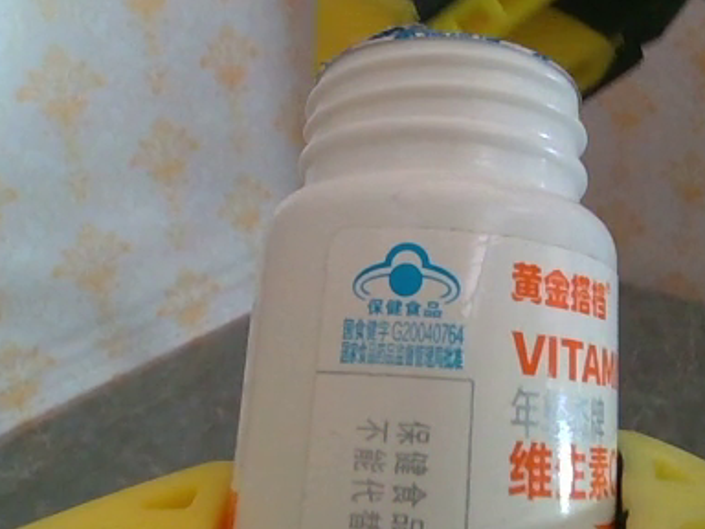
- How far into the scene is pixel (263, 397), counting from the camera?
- 0.073 metres
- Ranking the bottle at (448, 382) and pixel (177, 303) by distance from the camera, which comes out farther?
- Pixel (177, 303)
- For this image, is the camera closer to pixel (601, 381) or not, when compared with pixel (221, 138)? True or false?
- True
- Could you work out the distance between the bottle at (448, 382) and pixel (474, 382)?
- 0.002 metres
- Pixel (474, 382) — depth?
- 0.064 metres
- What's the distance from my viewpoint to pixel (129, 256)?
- 0.561 metres
